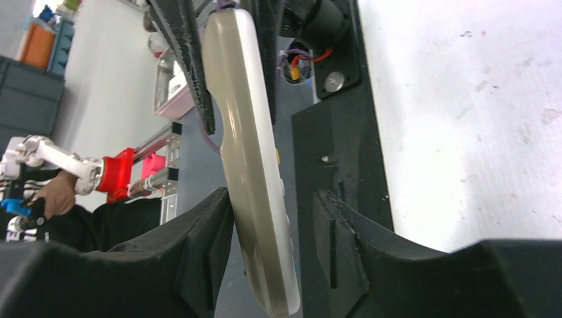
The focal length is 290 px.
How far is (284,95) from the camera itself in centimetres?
47.6

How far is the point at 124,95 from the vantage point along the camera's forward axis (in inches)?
91.37

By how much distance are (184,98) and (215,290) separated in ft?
2.120

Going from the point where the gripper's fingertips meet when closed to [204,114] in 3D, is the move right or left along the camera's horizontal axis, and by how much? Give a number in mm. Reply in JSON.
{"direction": "left", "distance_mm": 29}

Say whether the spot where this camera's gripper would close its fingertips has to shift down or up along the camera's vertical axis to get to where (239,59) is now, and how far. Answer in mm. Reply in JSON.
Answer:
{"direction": "up", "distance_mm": 54}

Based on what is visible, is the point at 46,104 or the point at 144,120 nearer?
the point at 46,104

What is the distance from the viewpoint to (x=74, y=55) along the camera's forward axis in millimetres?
2175

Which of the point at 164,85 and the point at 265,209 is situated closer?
the point at 265,209

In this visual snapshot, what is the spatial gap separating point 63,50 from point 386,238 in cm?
282.9

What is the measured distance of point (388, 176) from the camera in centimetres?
32.2

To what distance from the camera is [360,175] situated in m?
0.346

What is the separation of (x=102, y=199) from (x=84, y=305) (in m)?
1.286

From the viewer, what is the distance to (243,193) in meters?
0.115

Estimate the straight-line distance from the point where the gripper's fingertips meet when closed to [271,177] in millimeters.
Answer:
39

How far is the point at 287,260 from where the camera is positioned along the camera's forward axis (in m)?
0.121

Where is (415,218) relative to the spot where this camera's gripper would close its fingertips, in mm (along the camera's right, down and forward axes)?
(142, 43, 142)

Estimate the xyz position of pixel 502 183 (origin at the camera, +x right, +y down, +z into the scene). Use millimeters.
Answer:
(194, 21, 247)

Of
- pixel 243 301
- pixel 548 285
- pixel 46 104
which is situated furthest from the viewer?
pixel 46 104

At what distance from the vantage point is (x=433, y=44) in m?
0.315

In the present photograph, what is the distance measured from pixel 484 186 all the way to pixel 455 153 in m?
0.040

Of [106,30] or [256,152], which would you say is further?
[106,30]

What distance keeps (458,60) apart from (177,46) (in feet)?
0.966

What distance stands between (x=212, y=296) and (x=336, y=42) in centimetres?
38.0

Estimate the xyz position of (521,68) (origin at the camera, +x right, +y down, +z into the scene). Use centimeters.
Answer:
(21.7, -8.0, 25.4)

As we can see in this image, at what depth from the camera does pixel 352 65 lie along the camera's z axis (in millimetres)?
380

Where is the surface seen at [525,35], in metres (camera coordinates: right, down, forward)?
(0.222, -0.111, 0.257)

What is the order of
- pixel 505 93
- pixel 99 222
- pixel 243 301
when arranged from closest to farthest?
pixel 505 93
pixel 243 301
pixel 99 222
